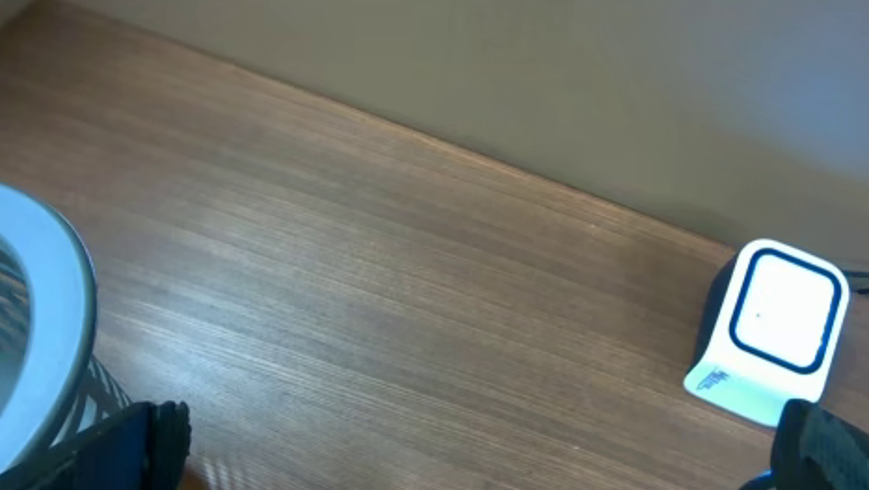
1. left or right for the white barcode scanner near (x=776, y=304)
Right.
2. how far do I still have to push forward to be even with the white barcode scanner near (x=776, y=304)
Measure in millimeters. No need to be exact. Don't use digits.
Three hundred nineteen millimetres.
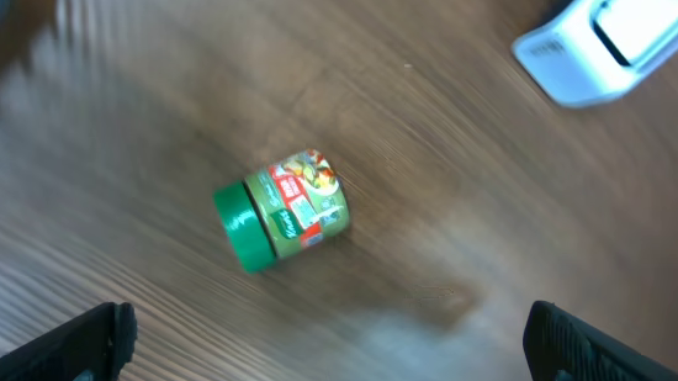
3. left or right for the jar near (x=282, y=208)
Left.
4. how far do I still have to push forward to be even with the jar near (x=282, y=208)
Measure in millimeters. No need to be exact. Don't use digits.
One hundred sixty millimetres.
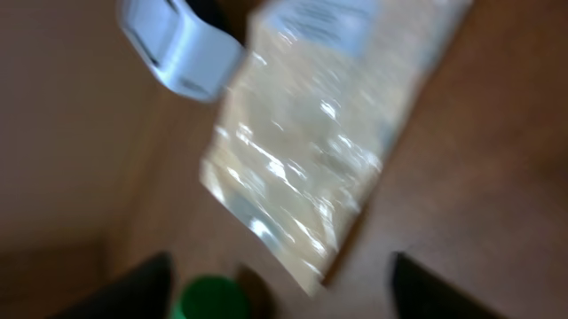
5. left or right for the pale blue printed label near (x=330, y=22)
Right.
6. how far do I still have to push forward to be even with the pale blue printed label near (x=330, y=22)
Measure in millimeters. No need to be exact. Don't use digits.
One hundred fifty-five millimetres.
